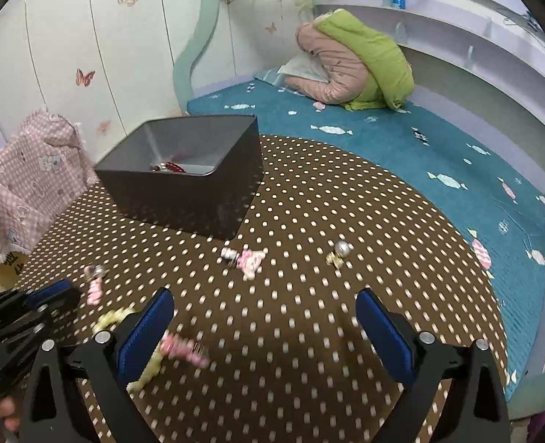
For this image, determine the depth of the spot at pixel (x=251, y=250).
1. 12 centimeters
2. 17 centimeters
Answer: 2
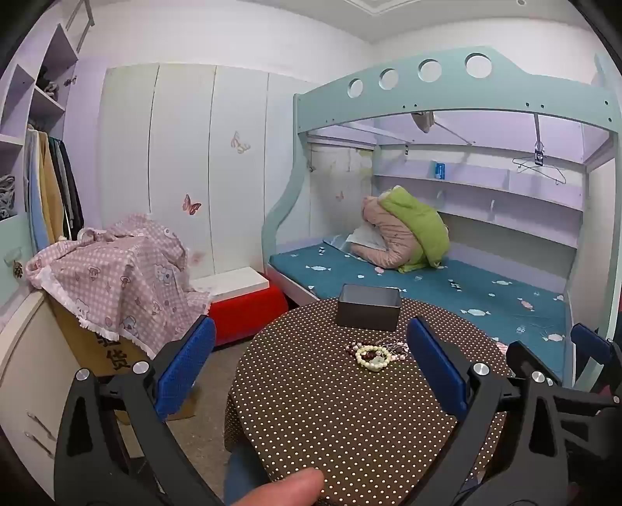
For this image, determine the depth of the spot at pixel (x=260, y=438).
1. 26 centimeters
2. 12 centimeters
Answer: 1
